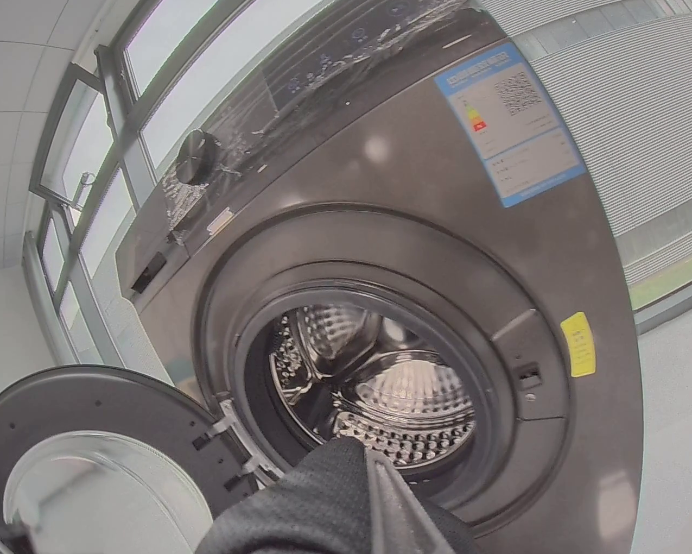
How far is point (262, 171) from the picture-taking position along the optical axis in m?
0.250

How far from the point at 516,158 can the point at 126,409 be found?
485 mm

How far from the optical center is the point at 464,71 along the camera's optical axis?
0.565 feet

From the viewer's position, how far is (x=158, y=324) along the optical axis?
0.382 m

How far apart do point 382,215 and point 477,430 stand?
0.706ft

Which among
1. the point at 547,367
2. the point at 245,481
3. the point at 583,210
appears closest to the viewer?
the point at 583,210

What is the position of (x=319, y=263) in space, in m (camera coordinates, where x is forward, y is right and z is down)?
(0.262, -0.025, -0.013)

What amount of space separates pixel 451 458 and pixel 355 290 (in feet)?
0.863

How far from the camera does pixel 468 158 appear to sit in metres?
0.186

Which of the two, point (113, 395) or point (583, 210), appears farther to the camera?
point (113, 395)

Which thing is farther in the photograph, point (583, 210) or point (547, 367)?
point (547, 367)

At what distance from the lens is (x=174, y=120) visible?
1.281 meters

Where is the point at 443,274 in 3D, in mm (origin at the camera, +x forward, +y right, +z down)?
(217, 77, -3)

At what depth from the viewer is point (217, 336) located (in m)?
0.341

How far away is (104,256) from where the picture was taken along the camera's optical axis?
1.770 metres

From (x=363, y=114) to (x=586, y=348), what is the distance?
0.254 metres

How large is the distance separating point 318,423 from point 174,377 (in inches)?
11.63

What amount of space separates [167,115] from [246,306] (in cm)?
161.0

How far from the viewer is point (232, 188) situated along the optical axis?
26.5cm

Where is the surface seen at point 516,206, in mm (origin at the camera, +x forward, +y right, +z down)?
(179, 121, -52)

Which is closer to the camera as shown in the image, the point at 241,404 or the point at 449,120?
the point at 449,120

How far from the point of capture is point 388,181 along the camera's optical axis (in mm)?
213

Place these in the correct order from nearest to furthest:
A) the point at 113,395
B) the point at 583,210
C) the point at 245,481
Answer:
the point at 583,210 < the point at 113,395 < the point at 245,481
